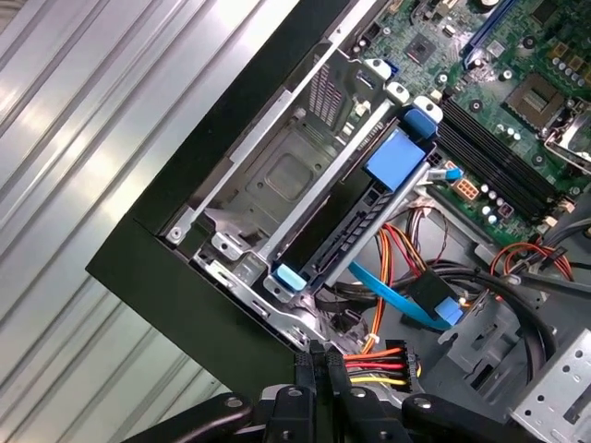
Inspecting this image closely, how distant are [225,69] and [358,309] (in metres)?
0.251

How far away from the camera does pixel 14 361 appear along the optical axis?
35.4 centimetres

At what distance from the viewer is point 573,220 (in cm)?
33.2

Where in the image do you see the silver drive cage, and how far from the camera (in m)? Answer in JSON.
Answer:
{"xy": [277, 175], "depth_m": 0.344}

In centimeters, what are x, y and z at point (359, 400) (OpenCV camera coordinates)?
(1.8, 4.8, 10.0)

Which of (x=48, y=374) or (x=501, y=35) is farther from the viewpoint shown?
(x=48, y=374)

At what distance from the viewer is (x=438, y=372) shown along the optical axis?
1.067ft

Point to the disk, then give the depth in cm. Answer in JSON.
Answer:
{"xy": [343, 233], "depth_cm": 19.7}

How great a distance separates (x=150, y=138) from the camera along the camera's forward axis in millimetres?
349

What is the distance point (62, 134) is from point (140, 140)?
0.251 ft

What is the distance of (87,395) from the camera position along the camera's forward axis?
1.161 feet

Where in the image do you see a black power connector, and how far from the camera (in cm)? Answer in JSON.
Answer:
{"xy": [411, 367], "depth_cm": 16.5}

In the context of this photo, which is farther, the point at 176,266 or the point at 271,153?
the point at 271,153

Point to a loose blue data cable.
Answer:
(404, 303)

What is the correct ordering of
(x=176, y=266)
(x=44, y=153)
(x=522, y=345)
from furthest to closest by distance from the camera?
(x=44, y=153)
(x=522, y=345)
(x=176, y=266)

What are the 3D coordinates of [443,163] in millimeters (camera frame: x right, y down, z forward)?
(133, -56, 326)

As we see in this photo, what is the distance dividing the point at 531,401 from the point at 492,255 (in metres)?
0.170

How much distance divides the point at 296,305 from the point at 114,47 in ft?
1.008

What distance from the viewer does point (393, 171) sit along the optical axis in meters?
0.190

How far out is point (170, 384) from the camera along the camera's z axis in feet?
1.160

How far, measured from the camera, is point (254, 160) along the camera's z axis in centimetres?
33.8
